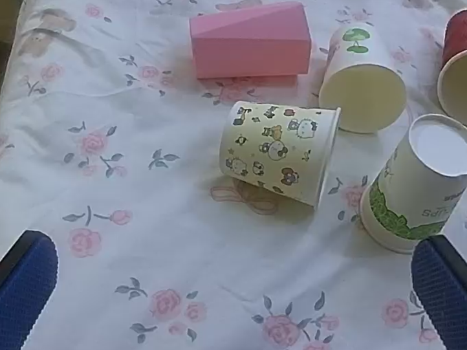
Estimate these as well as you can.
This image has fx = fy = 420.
- A tool is carried from the cartoon cup at (274,148) straight over to the white cup at (362,82). Does it head right or left in the picture?
- right
- If you number the objects in this photo along a horizontal line so that the cartoon cup at (274,148) gets a smaller number than the white cup at (362,82), do you start counting from the left or right?
- left
